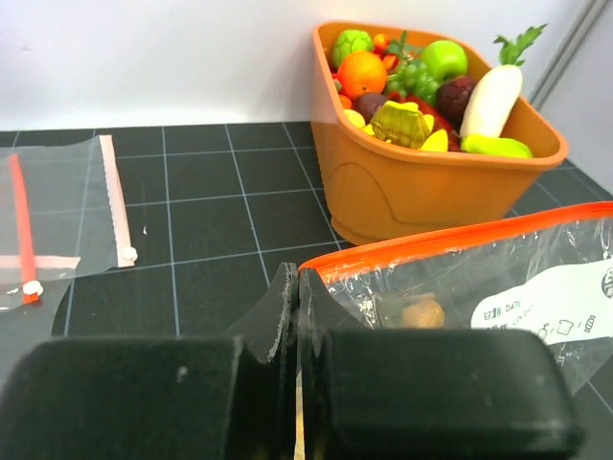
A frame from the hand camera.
**Question:** which is deeper pixel 437,107 or pixel 40,192
1. pixel 437,107
2. pixel 40,192
**Answer:** 1

**Question:** Would you say pixel 316,117 is behind pixel 202,246, depth-wise, from the camera's view?
1. No
2. Yes
**Answer:** 2

**Question:** Kindly provide the distance between pixel 437,107 and pixel 303,90.
1. 0.347 m
2. 0.242 m
3. 0.498 m
**Answer:** 2

**Question:** How far back from the lens is pixel 589,116?
1. 0.242 m
2. 0.758 m
3. 0.429 m
4. 0.137 m
**Answer:** 2

**Question:** Report the point-to-point distance between pixel 202,246 and pixel 589,116.
1. 1.339 m
2. 0.805 m
3. 2.228 m
**Answer:** 2

**Question:** If you measured from the camera, would pixel 308,224 or pixel 303,90 be closer?
1. pixel 308,224
2. pixel 303,90
**Answer:** 1

**Question:** Distance, pixel 40,192 to pixel 308,224?
1. 0.350 m
2. 0.517 m
**Answer:** 1

